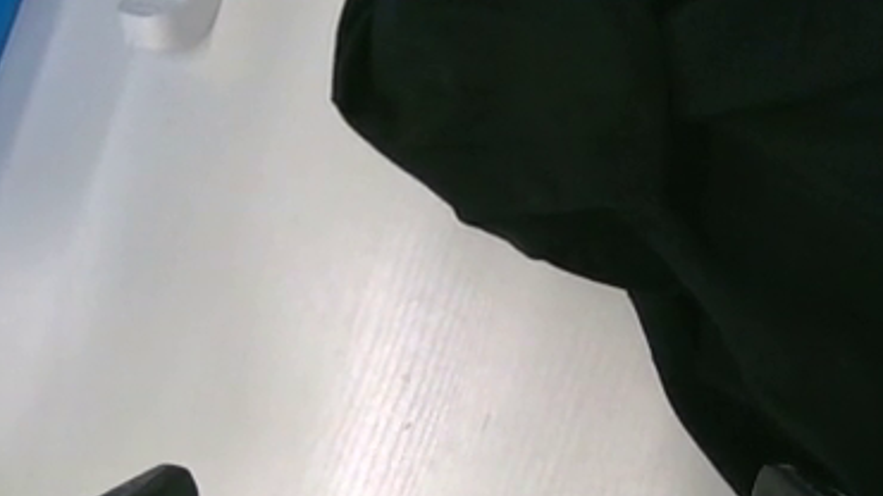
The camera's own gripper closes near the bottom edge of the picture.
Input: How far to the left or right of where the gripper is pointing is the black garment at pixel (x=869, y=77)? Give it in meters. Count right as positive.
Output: 0.110
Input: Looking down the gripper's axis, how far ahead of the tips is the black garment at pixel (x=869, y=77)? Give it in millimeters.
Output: 149
